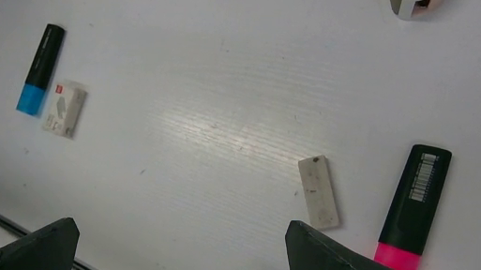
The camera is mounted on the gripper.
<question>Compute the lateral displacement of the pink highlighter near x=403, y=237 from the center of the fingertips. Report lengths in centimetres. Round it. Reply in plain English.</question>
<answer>Taken left-right from the claw, the pink highlighter near x=403, y=237 is located 15 centimetres to the right.</answer>
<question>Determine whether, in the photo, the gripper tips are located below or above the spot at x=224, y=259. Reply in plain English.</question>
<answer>In the photo, the gripper tips are above the spot at x=224, y=259.</answer>
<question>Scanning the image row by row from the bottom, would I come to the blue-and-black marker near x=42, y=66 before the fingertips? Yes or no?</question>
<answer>No.</answer>
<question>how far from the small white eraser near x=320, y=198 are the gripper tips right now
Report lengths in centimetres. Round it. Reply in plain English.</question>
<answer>Measured from the fingertips, the small white eraser near x=320, y=198 is 16 centimetres away.</answer>
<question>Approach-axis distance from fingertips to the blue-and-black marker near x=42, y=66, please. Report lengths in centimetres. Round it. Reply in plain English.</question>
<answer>Along where the gripper points, the separation between its tips and the blue-and-black marker near x=42, y=66 is 28 centimetres.</answer>
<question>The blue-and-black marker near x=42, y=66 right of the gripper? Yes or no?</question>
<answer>no</answer>
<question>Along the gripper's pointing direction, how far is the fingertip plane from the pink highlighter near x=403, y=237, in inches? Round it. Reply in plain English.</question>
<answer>For the fingertips to be even with the pink highlighter near x=403, y=237, the arm must advance 2 inches.</answer>
